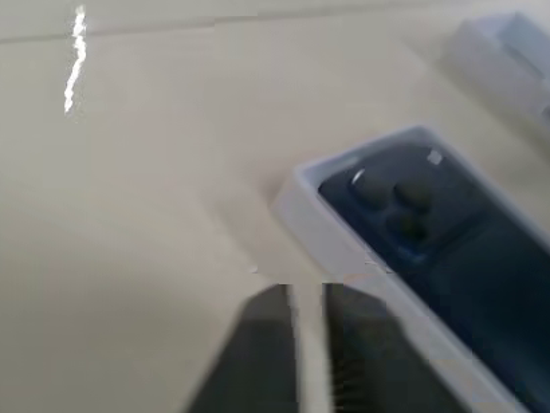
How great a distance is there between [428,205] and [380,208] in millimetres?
23

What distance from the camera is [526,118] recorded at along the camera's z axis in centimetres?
36.6

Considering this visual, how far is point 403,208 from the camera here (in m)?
0.20

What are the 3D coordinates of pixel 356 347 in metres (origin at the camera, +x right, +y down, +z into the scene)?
(0.011, 0.020, 0.072)

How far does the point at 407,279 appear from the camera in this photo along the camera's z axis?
17.5 cm

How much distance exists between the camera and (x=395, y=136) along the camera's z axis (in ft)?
0.77

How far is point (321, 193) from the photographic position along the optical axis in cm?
19.3

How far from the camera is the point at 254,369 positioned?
2.74 inches

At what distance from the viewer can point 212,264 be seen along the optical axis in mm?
179

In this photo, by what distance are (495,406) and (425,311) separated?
0.04 metres

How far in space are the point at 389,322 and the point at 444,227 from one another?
5.24 inches

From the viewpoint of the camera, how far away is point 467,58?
375mm

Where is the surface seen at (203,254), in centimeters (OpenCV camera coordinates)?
(-2.5, 1.7, 18.1)

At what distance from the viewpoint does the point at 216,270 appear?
17.9 centimetres

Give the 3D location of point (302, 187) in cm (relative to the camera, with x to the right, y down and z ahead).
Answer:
(1.0, -0.7, 19.3)
